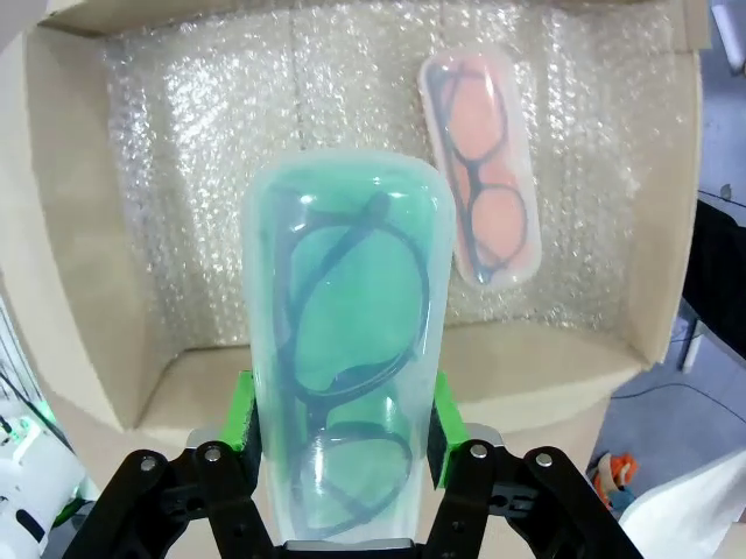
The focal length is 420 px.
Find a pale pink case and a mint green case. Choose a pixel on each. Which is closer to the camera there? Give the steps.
Pale pink case: pixel (481, 162), depth ≈ 25.2 cm
Mint green case: pixel (349, 344), depth ≈ 12.1 cm
Compare the depths: 12.1 < 25.2
Answer: mint green case
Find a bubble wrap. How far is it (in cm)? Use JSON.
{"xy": [198, 176], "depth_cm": 26.3}
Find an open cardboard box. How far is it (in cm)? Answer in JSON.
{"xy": [70, 291], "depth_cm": 18.7}
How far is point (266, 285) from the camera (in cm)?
11.6
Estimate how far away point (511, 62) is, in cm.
23.7
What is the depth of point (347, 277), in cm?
11.6
